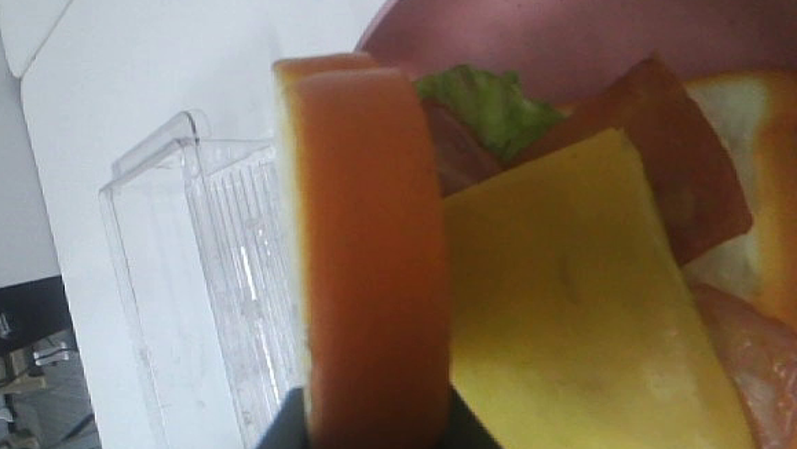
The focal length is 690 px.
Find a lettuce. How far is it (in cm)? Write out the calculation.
Position in the image: (486, 101)
Endpoints: (468, 126), (512, 71)
Size in the image = √((512 - 468)² + (126 - 71)²) = 70 px
True size ≈ 1.9 cm
Depth = focal length × true size / size in the image = 690 × 1.9 / 70 = 18.7 cm
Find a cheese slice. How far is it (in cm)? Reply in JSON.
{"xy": [587, 368], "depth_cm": 16.8}
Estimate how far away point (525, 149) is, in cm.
17.5
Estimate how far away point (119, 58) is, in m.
0.471
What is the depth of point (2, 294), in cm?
135.8
